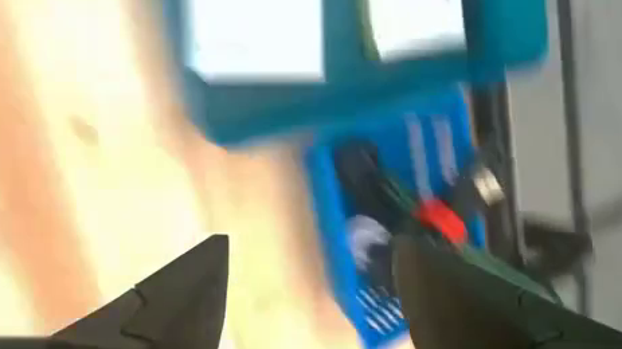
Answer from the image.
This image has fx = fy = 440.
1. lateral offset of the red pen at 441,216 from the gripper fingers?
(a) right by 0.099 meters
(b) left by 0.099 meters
a
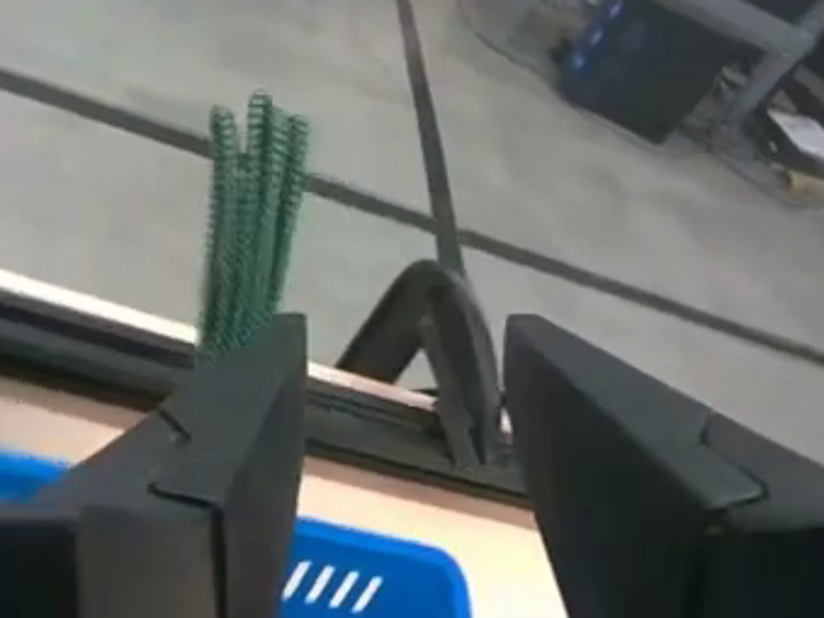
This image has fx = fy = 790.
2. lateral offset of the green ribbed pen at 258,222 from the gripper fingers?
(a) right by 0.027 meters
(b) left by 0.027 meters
b
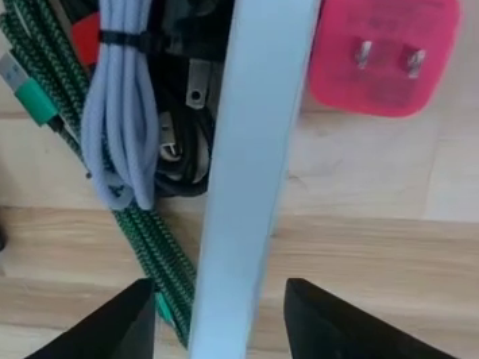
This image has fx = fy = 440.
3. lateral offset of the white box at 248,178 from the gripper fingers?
right by 0.004 meters
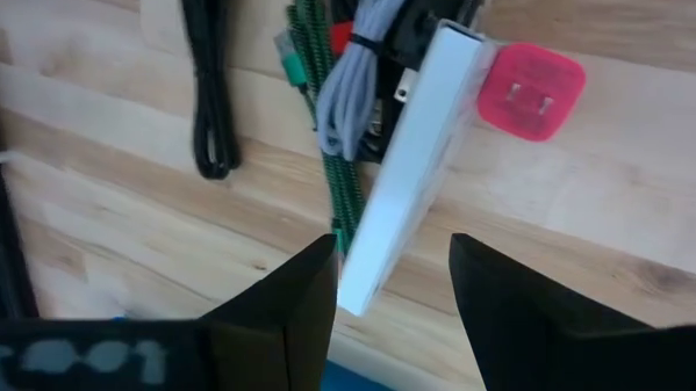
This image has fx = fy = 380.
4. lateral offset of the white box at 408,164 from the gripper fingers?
right by 0.005 meters
